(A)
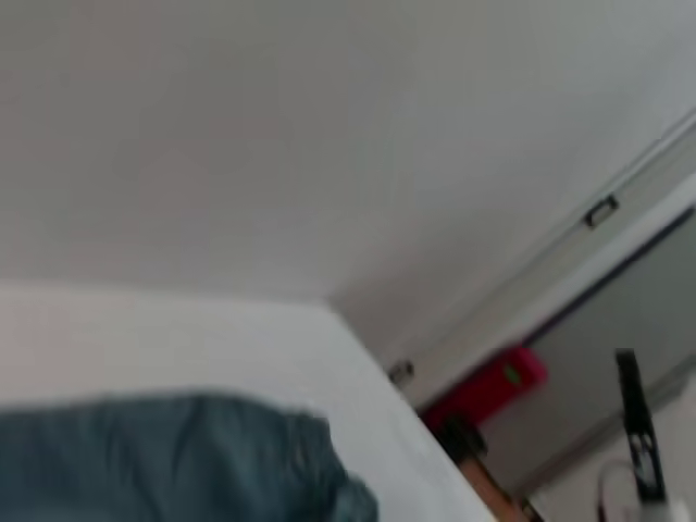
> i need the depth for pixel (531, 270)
It's 139.2 centimetres away.
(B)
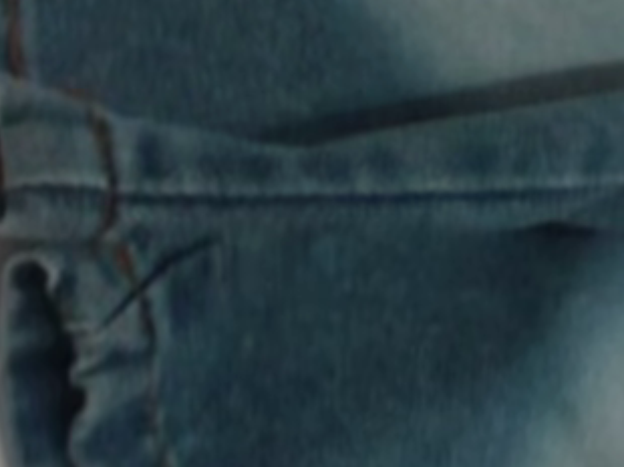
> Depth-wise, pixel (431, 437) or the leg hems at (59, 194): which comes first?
The closer one is the leg hems at (59, 194).
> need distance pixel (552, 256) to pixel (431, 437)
They're about 5.9 centimetres apart.
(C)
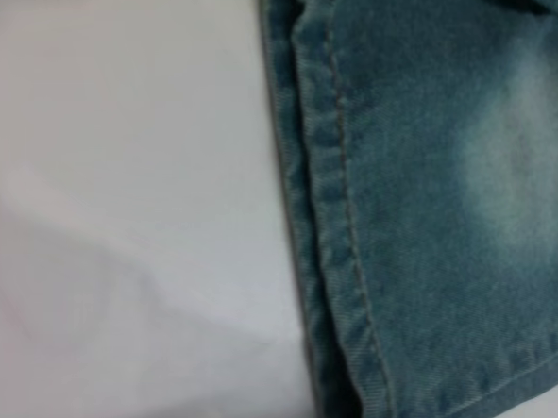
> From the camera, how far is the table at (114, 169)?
Close to 14.6 centimetres.
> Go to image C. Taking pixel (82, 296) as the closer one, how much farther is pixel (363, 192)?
Estimated 6.0 centimetres.
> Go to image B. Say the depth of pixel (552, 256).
27.5 centimetres or so.
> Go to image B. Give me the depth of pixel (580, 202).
Roughly 24.6 centimetres from the viewpoint.
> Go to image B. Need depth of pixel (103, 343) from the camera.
About 19.0 centimetres from the camera.
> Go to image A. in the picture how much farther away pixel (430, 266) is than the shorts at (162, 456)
Roughly 56.1 centimetres farther from the camera.
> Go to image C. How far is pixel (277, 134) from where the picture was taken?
About 18.0 centimetres.
